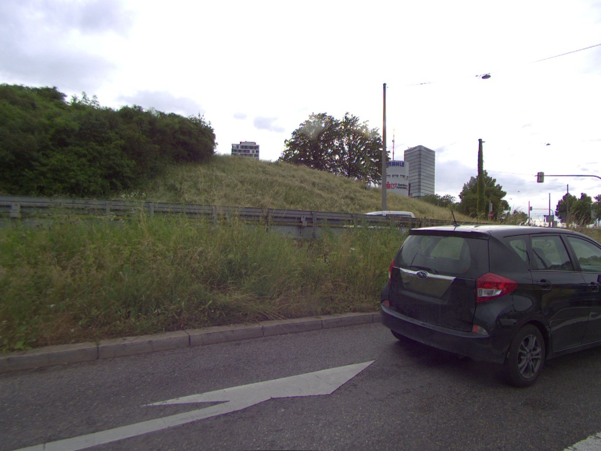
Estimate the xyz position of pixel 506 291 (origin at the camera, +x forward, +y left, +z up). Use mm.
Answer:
(3697, -2007, -616)

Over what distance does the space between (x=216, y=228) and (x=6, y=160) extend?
17.9m

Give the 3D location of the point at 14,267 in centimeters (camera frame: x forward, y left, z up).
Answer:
(492, 394, -56)

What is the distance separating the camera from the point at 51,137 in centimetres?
2016

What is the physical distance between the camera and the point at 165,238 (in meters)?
6.20

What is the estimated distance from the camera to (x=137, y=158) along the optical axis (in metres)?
24.5

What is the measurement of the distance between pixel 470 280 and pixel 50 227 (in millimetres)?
5684

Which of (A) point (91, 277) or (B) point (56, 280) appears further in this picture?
(A) point (91, 277)

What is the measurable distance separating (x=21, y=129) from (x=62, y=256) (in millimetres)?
19044

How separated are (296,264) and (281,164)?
109 ft

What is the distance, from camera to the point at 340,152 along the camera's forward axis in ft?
160

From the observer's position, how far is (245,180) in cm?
2961

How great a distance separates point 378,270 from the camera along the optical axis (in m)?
4.36

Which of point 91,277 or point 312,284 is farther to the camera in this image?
point 312,284

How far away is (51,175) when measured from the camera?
19.1 meters

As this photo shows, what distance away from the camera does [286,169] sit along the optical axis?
1465 inches

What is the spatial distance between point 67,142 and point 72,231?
1889 centimetres

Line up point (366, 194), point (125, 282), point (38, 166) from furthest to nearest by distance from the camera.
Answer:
1. point (366, 194)
2. point (38, 166)
3. point (125, 282)

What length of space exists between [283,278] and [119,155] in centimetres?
2100

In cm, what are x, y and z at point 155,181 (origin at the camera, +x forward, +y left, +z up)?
(2468, 984, 286)

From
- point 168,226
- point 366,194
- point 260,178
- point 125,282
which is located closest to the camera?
point 125,282

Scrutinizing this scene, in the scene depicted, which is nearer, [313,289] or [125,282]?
[125,282]

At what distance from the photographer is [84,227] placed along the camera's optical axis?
18.5 ft
